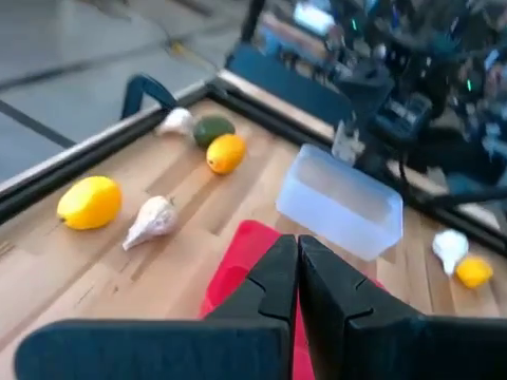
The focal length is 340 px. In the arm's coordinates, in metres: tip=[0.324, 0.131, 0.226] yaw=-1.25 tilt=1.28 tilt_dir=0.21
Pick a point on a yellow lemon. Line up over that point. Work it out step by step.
Yellow lemon: pixel (89, 206)
Where the gripper would land: below the image
Gap right in the image ≈ -0.133 m
Gap up in the image ≈ 0.191 m
Image right, in the arm's axes = (cos(yaw), sin(yaw)) = (cos(-1.25), sin(-1.25)) = (0.315, -0.949)
Image up, in the arm's axes = (-sin(yaw), cos(yaw)) = (0.949, 0.315)
Move = gap right × image right + gap up × image up = -0.133 × (0.315, -0.949) + 0.191 × (0.949, 0.315) = (0.139, 0.186) m
Target = tip + move = (0.324, 0.131) + (0.139, 0.186) = (0.463, 0.317) m
Distance to move = √(0.139² + 0.186²) = 0.232 m
Lined up already (within 0.02 m)? 0.232 ≥ 0.02, so no
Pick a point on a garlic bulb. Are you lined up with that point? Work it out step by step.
Garlic bulb: pixel (154, 223)
Where the gripper would land: below the image
Gap right in the image ≈ -0.067 m
Gap up in the image ≈ 0.200 m
Image right, in the arm's axes = (cos(yaw), sin(yaw)) = (cos(-1.25), sin(-1.25)) = (0.315, -0.949)
Image up, in the arm's axes = (-sin(yaw), cos(yaw)) = (0.949, 0.315)
Move = gap right × image right + gap up × image up = -0.067 × (0.315, -0.949) + 0.200 × (0.949, 0.315) = (0.169, 0.127) m
Target = tip + move = (0.324, 0.131) + (0.169, 0.127) = (0.493, 0.258) m
Distance to move = √(0.169² + 0.127²) = 0.211 m
Lined up (within 0.02 m)? 0.211 ≥ 0.02, so no
